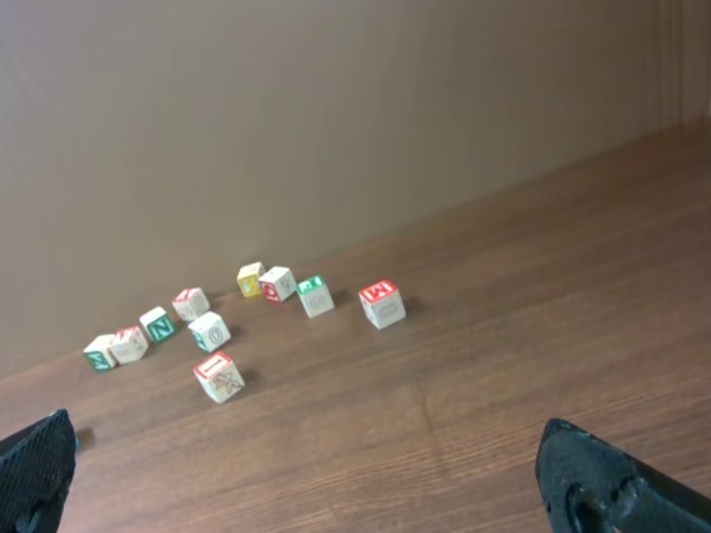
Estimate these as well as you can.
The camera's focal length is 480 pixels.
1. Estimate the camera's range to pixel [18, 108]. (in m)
about 0.497 m
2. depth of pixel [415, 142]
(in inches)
about 23.7 in
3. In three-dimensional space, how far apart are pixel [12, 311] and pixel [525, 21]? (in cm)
about 73.1 cm
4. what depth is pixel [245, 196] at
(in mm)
about 590 mm
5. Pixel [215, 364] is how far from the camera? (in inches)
about 16.9 in
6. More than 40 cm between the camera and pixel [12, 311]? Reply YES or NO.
YES
